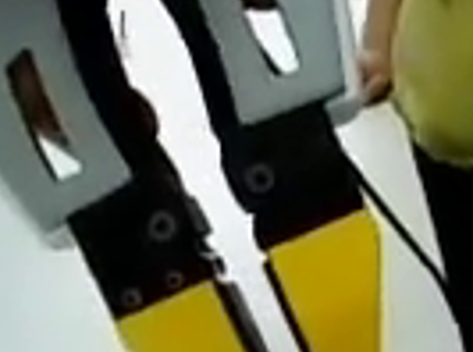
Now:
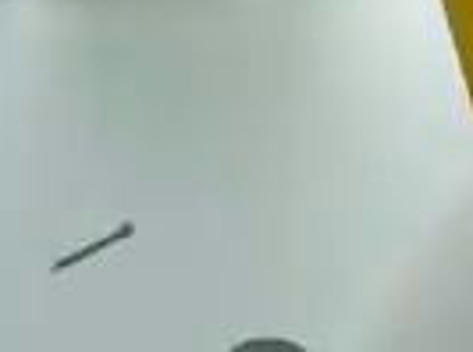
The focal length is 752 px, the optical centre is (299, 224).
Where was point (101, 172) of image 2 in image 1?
out of view
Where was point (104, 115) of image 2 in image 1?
out of view
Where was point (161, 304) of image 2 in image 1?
out of view
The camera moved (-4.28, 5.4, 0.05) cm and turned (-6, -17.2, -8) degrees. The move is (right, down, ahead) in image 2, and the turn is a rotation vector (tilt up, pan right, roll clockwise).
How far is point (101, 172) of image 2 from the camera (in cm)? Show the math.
Same point in image 1: out of view, so can't triangulate
Estimated depth: about 34.6 cm
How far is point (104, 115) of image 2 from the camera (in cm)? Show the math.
Same point in image 1: out of view, so can't triangulate
Estimated depth: about 40.4 cm
